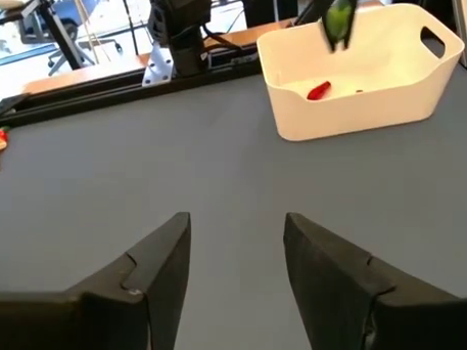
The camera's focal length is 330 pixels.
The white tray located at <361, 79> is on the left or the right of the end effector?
Right
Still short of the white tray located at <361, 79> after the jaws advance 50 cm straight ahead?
No
